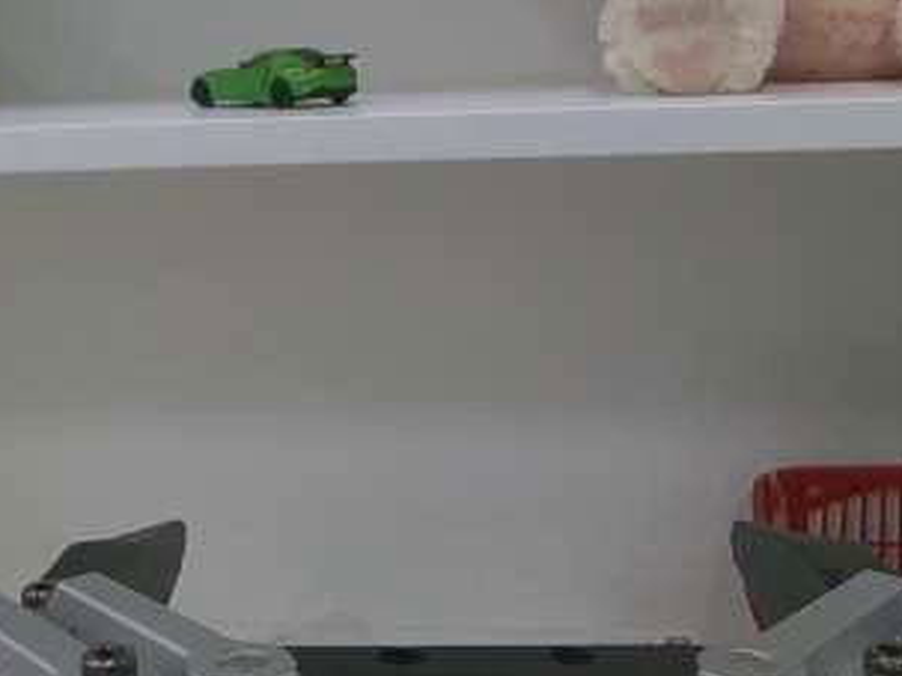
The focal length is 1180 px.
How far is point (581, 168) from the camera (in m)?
0.67
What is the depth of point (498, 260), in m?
0.69
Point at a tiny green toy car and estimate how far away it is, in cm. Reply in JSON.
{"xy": [281, 78], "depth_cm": 49.1}
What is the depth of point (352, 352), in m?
0.71
